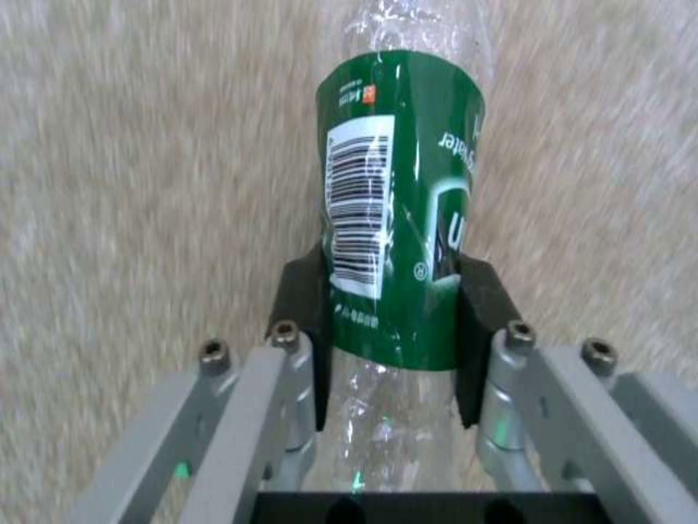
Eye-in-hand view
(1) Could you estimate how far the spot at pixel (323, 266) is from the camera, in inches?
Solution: Roughly 4.4 inches from the viewpoint.
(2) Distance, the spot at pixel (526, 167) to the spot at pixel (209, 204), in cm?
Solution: I'd say 14.3 centimeters.
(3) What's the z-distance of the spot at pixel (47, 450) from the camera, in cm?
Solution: Looks like 12.6 centimeters.
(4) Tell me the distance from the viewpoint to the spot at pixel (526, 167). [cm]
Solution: Depth: 16.9 centimeters.
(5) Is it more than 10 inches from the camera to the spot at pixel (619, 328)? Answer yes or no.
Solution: no
